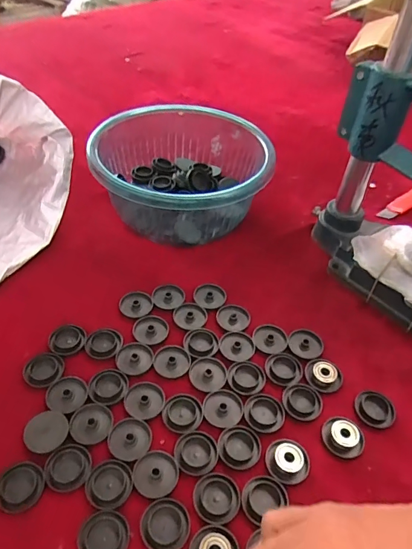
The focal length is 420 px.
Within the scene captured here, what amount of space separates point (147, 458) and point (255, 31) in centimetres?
111.1

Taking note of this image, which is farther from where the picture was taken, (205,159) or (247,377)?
(205,159)

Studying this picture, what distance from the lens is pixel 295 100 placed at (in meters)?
0.816

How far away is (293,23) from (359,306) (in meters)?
1.033

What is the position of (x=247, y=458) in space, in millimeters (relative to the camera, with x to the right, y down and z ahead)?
(32, 142, 325)

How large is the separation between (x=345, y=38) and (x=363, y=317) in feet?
3.150

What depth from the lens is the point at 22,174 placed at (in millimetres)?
545

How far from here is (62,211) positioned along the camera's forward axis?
1.608ft

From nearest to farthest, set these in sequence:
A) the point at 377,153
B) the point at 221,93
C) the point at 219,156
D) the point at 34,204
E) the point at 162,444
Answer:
the point at 162,444
the point at 377,153
the point at 34,204
the point at 219,156
the point at 221,93

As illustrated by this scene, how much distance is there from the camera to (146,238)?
0.494m

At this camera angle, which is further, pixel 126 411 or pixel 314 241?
pixel 314 241

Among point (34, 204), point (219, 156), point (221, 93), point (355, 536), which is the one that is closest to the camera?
point (355, 536)

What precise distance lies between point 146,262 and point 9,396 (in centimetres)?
19.5

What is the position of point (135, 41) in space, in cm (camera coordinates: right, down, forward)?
(-16.3, -53.9, 97.2)

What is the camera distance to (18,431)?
0.331m

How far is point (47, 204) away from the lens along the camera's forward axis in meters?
0.481

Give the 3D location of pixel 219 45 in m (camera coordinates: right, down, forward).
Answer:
(0.032, -0.546, 1.003)

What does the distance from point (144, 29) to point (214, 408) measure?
0.991 metres

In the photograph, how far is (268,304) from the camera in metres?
0.440

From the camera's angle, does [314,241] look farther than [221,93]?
No

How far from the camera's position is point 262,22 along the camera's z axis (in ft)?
3.820

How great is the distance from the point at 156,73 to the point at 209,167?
0.419 m

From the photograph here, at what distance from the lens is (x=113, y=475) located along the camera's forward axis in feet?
1.018
